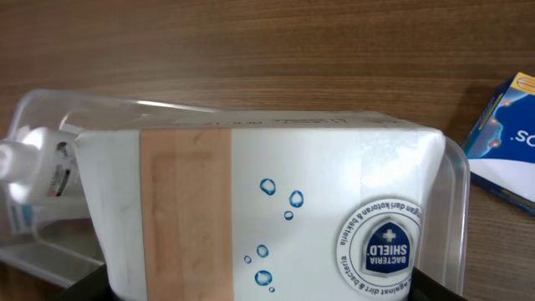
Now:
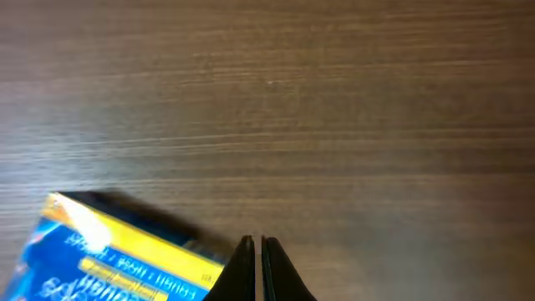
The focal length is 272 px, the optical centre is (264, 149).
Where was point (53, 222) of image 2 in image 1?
[522, 92]
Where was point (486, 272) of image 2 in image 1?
out of view
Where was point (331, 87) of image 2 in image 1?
out of view
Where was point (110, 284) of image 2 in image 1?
out of view
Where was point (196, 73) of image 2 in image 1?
out of view
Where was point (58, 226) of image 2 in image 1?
[526, 94]
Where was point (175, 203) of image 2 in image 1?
out of view
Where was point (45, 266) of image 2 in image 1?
[515, 122]
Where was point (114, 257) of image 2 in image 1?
out of view
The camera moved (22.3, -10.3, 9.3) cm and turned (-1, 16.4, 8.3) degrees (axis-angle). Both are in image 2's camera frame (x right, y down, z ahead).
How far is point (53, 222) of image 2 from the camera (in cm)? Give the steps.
In image 1: (522, 92)
Lens distortion: small
With the camera's turn undone = (522, 92) rotated by (1, -16.4, -8.3) degrees = (395, 73)
Parallax in x = 395 - 53 = 342 px
Pixels from centre = 395 - 264 = 131 px
Depth = (focal length * move right - pixels from centre * move ahead) / parallax = (272 * 22.3 - 131 * 9.3) / 342 = (6065.6 - 1218.3) / 342 = 4847.3 / 342 = 14.2 cm
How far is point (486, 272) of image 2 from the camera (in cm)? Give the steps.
In image 1: out of view, so can't triangulate
Depth by eye ~ 16.1 cm
